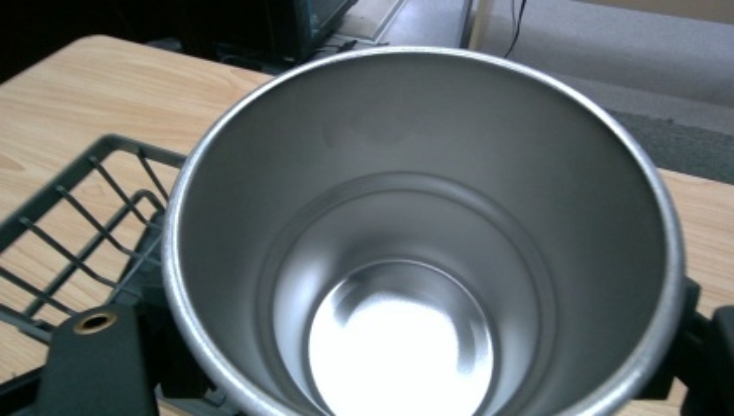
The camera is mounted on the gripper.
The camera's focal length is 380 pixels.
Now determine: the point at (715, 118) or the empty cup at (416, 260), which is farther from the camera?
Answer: point at (715, 118)
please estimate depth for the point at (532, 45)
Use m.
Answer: 1.694
